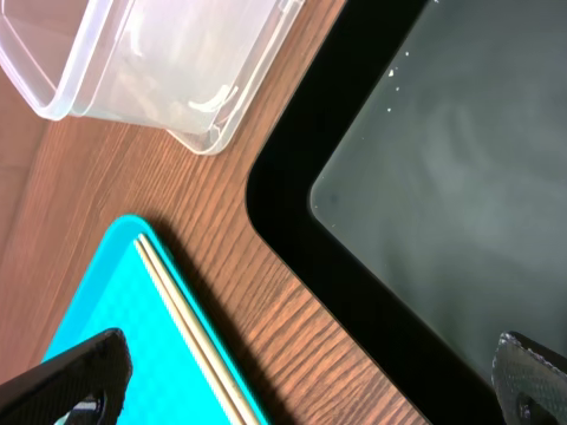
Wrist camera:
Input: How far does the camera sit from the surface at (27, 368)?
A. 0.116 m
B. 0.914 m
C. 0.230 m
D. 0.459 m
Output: D.
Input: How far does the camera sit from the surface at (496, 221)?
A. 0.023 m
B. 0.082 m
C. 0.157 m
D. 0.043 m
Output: C.
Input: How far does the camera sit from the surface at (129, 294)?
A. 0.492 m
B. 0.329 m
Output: B.
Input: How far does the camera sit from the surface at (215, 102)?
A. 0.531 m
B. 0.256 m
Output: B.
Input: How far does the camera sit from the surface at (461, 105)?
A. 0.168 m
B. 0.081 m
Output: A.
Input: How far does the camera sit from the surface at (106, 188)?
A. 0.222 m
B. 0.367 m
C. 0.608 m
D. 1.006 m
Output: B.
